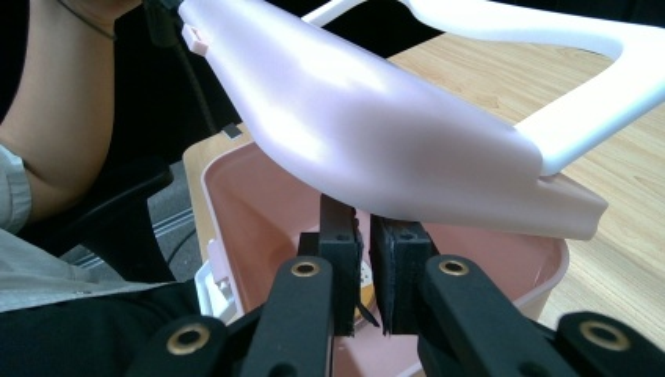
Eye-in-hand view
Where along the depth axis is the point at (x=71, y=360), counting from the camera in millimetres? approximately 262 mm
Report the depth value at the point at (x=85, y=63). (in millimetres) approximately 328 mm
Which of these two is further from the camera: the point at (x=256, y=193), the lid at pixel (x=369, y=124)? the point at (x=256, y=193)
